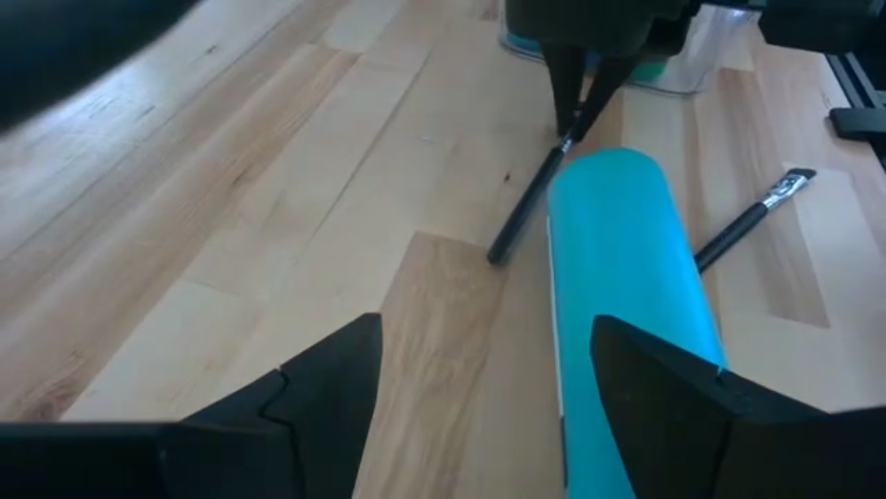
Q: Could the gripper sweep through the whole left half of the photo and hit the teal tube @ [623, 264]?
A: No
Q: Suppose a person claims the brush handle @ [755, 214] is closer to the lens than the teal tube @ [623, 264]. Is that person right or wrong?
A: Wrong
